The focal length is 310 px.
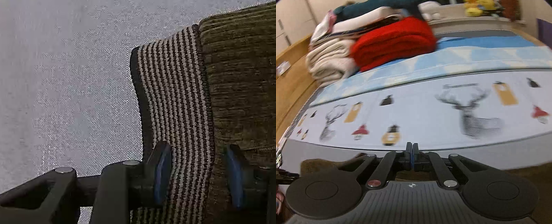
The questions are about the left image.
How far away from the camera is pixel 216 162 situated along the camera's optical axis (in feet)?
0.468

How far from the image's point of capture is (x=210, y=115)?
146 millimetres

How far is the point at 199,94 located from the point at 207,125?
1.6 centimetres

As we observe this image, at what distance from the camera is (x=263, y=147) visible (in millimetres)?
141

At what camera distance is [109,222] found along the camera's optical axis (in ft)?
0.247

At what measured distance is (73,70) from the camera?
0.248 m

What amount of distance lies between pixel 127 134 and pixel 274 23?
12.6 cm

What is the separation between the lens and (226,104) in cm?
14.4

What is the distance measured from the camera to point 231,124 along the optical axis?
5.66 inches

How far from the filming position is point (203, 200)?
0.142 m

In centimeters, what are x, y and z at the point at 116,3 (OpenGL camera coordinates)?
(-2.1, 9.4, -26.0)

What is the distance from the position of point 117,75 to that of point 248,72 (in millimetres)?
118

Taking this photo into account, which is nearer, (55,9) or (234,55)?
(234,55)

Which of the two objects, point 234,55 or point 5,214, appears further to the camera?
point 234,55

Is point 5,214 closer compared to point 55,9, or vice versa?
point 5,214

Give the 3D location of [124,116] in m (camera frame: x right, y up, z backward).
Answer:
(-0.010, -0.004, -0.225)

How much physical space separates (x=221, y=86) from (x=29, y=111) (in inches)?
6.53

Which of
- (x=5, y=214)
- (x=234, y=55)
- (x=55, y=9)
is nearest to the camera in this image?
(x=5, y=214)

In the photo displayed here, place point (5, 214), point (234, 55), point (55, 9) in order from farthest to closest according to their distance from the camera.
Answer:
point (55, 9) > point (234, 55) > point (5, 214)

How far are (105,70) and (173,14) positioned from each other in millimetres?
71

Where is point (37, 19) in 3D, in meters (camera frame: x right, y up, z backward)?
(-0.099, 0.084, -0.275)

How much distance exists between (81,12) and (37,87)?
0.077 meters

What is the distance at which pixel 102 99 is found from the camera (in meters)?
0.234
